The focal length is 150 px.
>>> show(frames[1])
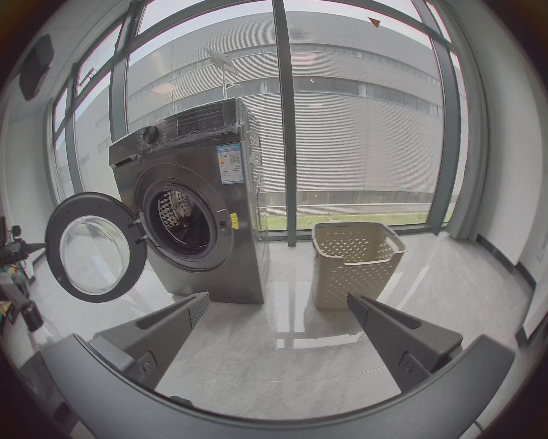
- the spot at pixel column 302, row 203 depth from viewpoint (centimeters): 108.4
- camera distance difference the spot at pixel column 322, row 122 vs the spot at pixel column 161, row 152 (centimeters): 44.7
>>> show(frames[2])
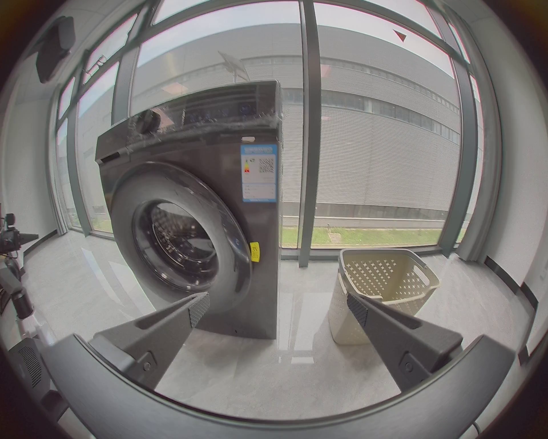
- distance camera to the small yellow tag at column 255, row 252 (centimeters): 34.0
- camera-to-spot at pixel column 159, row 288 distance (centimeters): 42.6
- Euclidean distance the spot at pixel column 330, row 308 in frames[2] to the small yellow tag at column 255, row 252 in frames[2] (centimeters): 53.6
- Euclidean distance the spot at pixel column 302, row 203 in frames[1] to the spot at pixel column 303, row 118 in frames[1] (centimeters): 58.1
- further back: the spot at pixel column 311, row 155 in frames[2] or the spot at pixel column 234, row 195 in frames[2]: spot at pixel column 311, row 155 in frames[2]
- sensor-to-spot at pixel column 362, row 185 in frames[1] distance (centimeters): 100.4
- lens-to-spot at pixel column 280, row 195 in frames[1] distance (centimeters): 108.3
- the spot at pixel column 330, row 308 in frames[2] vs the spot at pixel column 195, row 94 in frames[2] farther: spot at pixel column 330, row 308 in frames[2]
